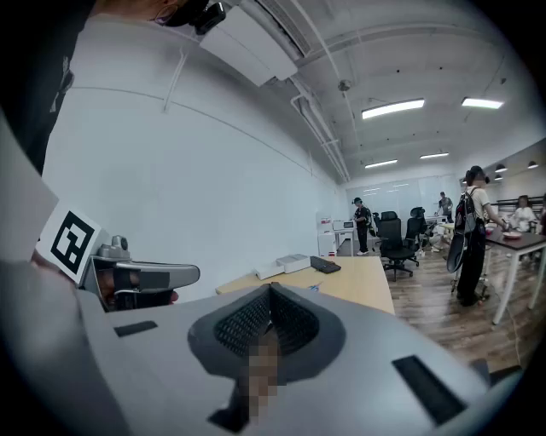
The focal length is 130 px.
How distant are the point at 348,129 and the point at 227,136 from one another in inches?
143.43

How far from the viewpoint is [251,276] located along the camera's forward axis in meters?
0.980

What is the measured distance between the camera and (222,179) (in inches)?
36.48

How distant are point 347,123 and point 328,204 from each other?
2.258 metres

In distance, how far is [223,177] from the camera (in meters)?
0.942

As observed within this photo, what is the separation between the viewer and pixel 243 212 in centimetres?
107.2

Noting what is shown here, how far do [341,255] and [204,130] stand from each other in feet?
12.449

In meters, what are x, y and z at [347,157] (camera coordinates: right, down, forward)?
(2.868, -2.344, 4.226)

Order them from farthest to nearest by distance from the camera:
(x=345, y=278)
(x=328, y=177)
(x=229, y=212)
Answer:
1. (x=328, y=177)
2. (x=229, y=212)
3. (x=345, y=278)

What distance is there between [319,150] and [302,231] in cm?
264.7

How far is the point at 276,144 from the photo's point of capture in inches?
62.91

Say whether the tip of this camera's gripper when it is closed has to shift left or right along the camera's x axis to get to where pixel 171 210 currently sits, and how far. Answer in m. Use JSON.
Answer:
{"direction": "left", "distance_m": 0.579}

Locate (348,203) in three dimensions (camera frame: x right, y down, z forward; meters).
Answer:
(3.083, -0.659, 4.750)

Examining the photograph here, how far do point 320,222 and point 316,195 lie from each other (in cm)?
59.2

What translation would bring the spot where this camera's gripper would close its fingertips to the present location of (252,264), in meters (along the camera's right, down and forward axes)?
(-0.170, 0.344, 0.982)

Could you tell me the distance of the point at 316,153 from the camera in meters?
2.936

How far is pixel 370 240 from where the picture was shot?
3.956m

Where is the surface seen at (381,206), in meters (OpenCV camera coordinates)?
(4.108, -0.484, 3.972)

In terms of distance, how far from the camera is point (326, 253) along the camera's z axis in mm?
2285

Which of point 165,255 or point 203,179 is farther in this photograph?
point 203,179

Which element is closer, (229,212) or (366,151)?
(229,212)

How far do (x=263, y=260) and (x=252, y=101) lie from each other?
74.12 inches

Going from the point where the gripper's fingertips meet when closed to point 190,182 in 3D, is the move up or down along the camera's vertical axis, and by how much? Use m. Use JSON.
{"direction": "up", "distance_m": 0.291}

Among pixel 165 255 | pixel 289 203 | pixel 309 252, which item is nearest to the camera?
pixel 165 255

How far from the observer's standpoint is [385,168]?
378.2 centimetres

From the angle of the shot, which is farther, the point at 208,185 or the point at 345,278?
the point at 208,185

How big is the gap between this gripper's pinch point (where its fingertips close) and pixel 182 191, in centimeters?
83.4
